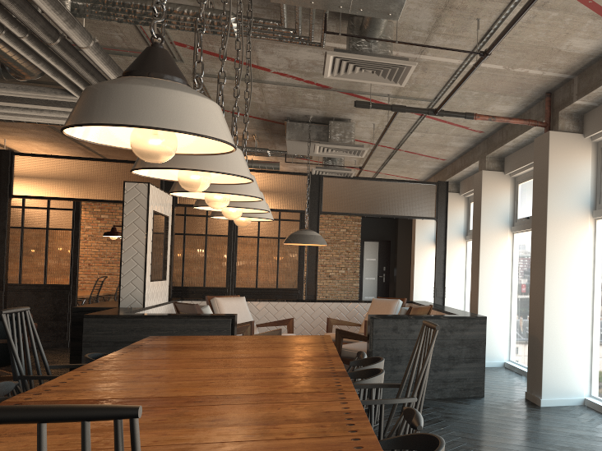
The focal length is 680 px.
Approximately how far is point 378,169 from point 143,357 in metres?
9.19

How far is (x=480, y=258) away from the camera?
900 centimetres

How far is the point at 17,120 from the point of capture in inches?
336

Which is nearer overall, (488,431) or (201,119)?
(201,119)

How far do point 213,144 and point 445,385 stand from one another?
5.33 meters

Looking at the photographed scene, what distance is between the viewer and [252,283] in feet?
39.5

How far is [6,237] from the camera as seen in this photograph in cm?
1101

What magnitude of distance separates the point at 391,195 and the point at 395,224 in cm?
687

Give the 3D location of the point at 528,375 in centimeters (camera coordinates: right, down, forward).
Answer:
(219, 151, 656)

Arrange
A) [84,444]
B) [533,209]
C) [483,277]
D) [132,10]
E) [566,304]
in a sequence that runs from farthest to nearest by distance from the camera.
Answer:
[483,277] → [533,209] → [566,304] → [132,10] → [84,444]

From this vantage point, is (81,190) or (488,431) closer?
(488,431)

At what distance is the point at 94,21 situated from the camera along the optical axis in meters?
6.13

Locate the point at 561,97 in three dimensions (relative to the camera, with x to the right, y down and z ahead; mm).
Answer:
(2403, -1268, 6286)

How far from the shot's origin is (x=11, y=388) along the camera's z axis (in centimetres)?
371

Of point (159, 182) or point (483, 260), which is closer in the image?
point (483, 260)

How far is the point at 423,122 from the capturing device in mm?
8487

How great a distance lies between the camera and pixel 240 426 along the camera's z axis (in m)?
2.18

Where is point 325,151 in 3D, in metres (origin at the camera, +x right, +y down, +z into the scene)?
(0.30, -0.91, 8.88)

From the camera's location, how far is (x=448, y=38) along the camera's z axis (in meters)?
5.37

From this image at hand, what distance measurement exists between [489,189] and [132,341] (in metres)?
4.70

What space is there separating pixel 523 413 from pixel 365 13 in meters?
3.65

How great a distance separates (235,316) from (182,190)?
3.91m

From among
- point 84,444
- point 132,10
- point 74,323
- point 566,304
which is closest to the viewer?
point 84,444
